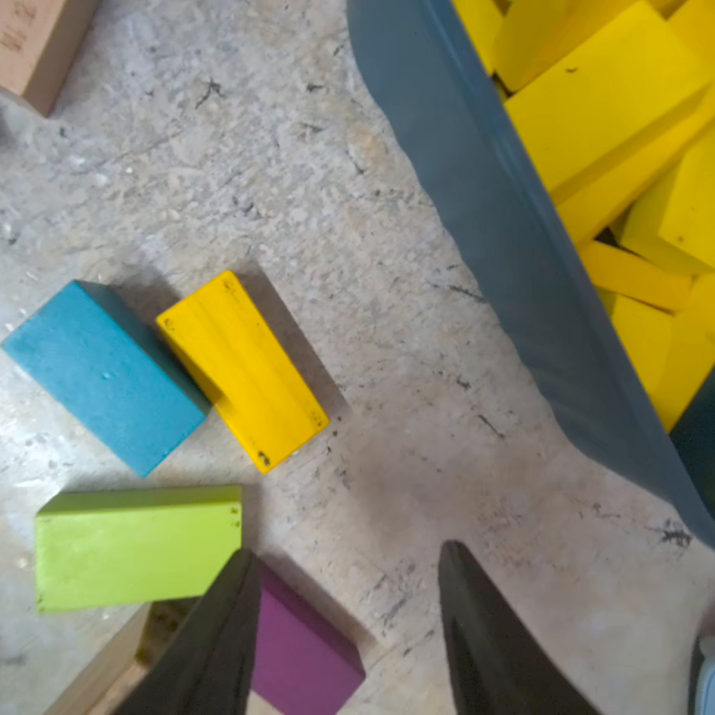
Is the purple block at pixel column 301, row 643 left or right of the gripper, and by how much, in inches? Roughly 0.6 in to the left.
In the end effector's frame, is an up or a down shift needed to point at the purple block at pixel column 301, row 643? It's down in the gripper's frame.
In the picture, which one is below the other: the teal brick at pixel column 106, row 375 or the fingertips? In the picture, the fingertips are below the teal brick at pixel column 106, row 375.
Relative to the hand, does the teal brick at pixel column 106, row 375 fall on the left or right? Confirmed: left.
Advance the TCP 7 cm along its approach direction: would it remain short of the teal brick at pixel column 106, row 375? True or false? false
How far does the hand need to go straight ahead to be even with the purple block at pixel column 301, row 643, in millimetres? Close to 23 mm.
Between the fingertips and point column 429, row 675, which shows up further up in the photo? In the photo, the fingertips appear further up.
